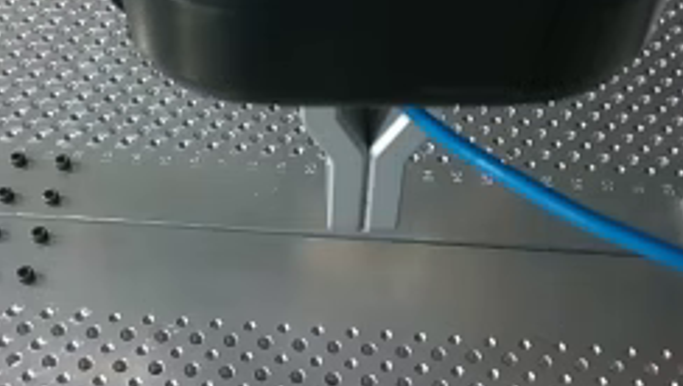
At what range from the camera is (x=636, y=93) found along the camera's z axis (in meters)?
0.641

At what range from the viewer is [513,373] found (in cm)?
49.0

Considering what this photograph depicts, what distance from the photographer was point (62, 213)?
54.2 cm

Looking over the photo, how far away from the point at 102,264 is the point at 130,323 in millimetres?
47

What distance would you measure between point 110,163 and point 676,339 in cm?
37.2

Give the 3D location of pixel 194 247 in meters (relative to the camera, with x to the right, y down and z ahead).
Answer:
(-0.092, 0.034, 0.531)

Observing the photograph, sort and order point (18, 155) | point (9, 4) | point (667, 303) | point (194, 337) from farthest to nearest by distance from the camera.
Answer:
point (9, 4) > point (18, 155) > point (667, 303) > point (194, 337)

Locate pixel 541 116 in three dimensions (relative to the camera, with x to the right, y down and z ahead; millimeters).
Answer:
(144, -56, 621)

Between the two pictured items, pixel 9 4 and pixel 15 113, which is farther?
pixel 9 4

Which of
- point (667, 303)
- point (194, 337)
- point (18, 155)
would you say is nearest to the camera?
point (194, 337)

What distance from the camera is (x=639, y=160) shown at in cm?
59.8

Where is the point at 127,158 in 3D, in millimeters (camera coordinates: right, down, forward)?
(-146, -24, 574)

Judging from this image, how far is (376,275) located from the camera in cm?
52.7

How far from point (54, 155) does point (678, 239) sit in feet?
1.361

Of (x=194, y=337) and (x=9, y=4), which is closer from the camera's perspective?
(x=194, y=337)

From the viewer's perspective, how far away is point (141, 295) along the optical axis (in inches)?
19.99

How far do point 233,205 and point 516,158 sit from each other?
199 mm

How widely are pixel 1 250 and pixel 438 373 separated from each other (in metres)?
0.276

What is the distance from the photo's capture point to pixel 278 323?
19.76 inches

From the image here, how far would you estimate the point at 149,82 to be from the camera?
2.037 ft

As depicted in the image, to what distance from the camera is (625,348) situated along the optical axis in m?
0.506

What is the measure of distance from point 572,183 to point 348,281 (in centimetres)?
17.4

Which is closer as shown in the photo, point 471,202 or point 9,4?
point 471,202
